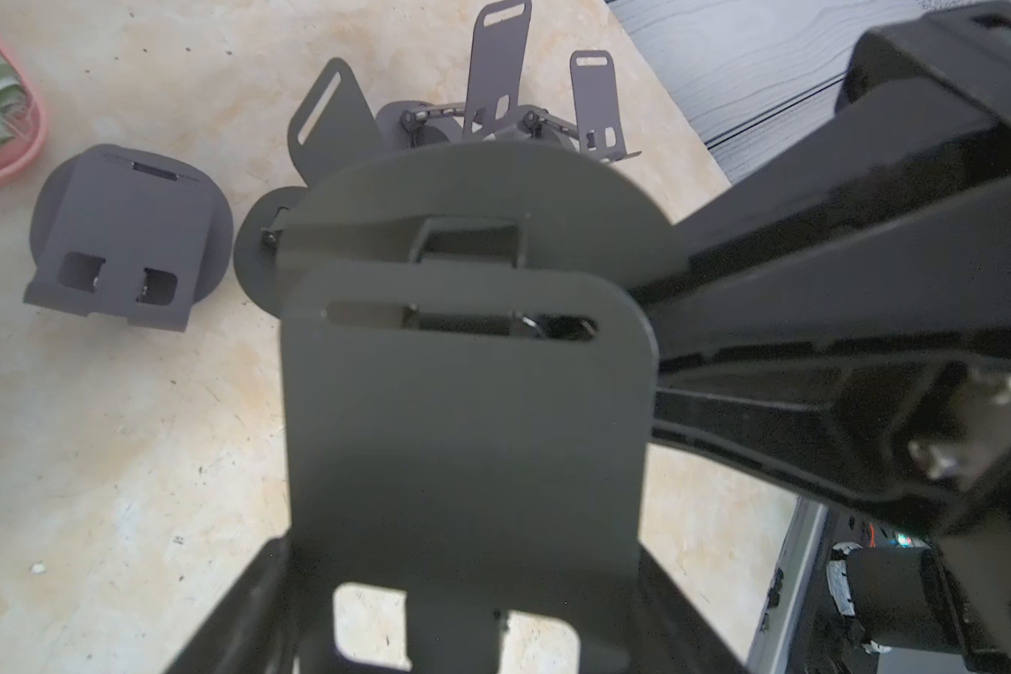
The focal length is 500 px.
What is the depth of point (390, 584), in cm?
7.8
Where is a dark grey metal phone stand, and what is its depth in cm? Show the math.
Position in the image: (132, 213)
Edges: (117, 315), (145, 151)
Size in pixels = √((145 - 117)² + (315 - 151)²) = 166 px
True size ≈ 7.7 cm
Distance = focal length · true size / size in pixels = 500 · 7.7 / 166 = 23.2 cm
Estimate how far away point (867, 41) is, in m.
0.096
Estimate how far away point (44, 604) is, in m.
0.179
